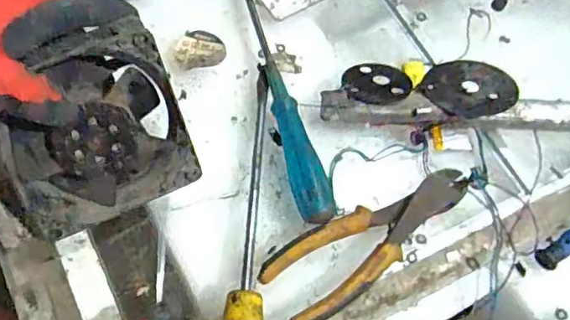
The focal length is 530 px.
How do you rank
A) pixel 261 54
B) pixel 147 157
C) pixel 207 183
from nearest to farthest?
pixel 147 157 → pixel 207 183 → pixel 261 54

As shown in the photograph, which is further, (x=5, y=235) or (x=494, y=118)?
(x=494, y=118)

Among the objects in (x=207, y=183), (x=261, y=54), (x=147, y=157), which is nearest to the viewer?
(x=147, y=157)

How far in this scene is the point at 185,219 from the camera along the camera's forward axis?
15.82 inches

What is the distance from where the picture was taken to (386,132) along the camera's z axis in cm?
43.4

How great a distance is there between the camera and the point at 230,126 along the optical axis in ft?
1.437

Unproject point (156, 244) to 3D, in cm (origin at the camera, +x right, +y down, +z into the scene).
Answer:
(-9.7, 6.4, 39.5)

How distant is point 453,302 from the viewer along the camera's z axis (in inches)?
16.08

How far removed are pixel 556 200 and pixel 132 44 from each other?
0.347 meters

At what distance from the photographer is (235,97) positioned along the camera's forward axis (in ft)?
1.474

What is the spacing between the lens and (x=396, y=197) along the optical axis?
0.415 m

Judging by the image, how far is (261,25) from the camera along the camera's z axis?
0.477 metres

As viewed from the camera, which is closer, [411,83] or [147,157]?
[147,157]

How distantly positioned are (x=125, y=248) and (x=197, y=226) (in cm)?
5.6

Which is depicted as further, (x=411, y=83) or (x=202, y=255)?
(x=411, y=83)

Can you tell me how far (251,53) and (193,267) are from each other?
192 millimetres

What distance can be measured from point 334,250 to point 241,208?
77 mm

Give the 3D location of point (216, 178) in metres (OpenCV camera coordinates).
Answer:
(-0.054, 0.015, 0.417)

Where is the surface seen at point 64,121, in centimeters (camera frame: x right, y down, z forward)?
(-13.8, -2.4, 32.4)

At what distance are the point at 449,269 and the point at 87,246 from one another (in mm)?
269

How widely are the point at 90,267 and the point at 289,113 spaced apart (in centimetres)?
19.1

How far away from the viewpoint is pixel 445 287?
40.9 cm

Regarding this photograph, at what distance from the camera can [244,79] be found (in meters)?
0.454
